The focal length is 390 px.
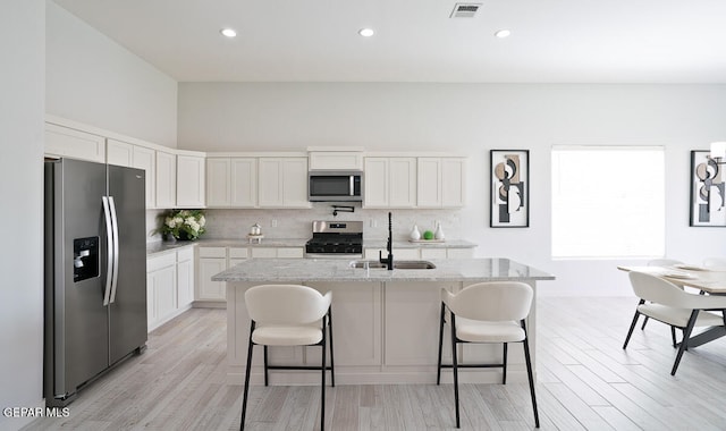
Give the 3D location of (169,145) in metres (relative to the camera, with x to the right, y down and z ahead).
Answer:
(-2.69, -0.97, 5.48)

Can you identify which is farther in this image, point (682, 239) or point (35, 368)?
point (682, 239)

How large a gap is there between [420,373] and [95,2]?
163 inches

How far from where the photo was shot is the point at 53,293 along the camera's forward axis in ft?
8.34

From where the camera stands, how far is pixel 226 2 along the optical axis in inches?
134

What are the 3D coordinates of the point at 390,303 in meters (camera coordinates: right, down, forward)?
(0.21, 0.65, 2.92)

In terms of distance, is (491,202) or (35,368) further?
(491,202)

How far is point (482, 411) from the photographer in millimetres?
2539

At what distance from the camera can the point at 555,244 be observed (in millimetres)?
5766

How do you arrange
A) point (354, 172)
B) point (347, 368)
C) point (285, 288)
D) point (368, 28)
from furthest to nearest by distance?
point (354, 172) > point (368, 28) > point (347, 368) > point (285, 288)

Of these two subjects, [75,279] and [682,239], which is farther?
[682,239]

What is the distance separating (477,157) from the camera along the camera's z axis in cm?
563

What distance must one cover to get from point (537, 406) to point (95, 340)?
10.1 ft

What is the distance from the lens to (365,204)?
17.3 feet

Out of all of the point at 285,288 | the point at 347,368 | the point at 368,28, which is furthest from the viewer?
the point at 368,28

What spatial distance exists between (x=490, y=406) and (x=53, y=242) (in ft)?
9.95

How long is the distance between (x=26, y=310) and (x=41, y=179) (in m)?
0.80

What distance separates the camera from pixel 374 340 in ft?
9.62

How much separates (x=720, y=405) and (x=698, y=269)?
154cm

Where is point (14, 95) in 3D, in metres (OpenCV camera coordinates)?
(-2.04, -0.70, 2.31)

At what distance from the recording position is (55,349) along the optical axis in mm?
2539

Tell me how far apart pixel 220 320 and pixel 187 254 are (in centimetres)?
93

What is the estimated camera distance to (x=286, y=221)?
18.5ft
